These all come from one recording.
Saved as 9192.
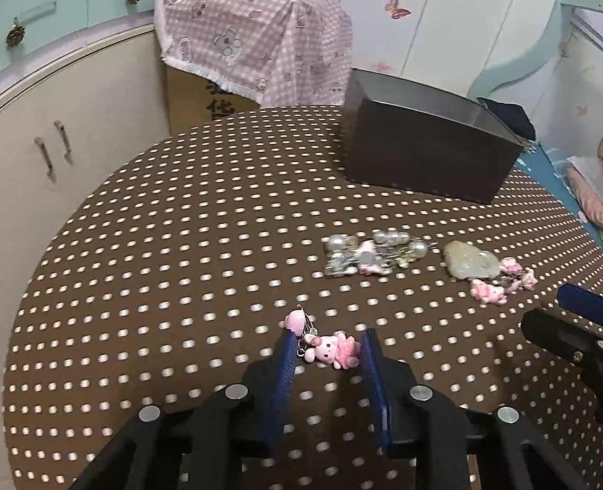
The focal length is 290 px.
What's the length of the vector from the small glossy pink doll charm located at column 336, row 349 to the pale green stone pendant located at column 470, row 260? Roughly 4.3 in in a straight line.
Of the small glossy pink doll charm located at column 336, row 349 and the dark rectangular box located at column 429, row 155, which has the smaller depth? I'd say the small glossy pink doll charm.
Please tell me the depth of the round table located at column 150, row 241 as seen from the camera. The camera is 6.4 in from the round table located at column 150, row 241.
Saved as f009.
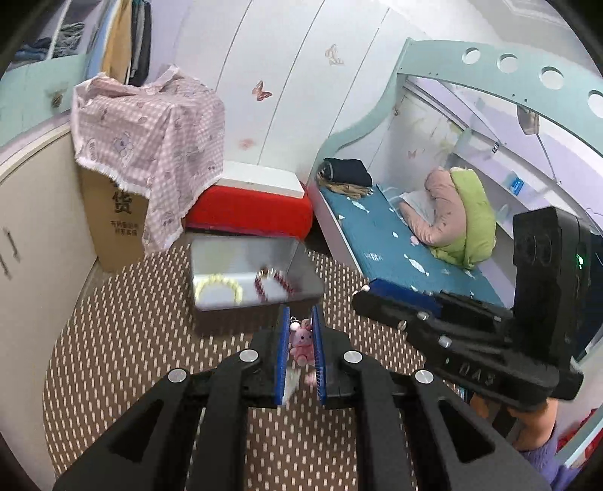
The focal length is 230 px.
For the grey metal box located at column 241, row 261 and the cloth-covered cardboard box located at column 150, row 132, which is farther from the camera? The cloth-covered cardboard box is the farther one.
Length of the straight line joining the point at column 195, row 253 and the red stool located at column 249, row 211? Estimated: 43.9 in.
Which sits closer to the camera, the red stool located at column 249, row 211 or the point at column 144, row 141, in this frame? The point at column 144, row 141, it seems.
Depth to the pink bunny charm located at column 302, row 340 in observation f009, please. It's 4.9 in away.
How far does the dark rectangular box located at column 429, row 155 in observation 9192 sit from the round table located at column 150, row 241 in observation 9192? Somewhere around 7.9 in.
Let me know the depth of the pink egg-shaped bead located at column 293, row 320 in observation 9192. The camera is 5.2 in from the pink egg-shaped bead located at column 293, row 320 in observation 9192.
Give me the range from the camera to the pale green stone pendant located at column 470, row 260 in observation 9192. 6.6 in, roughly.
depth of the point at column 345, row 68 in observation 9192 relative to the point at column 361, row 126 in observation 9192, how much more The point at column 345, row 68 in observation 9192 is 38.0 in farther back.
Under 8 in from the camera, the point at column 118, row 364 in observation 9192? yes
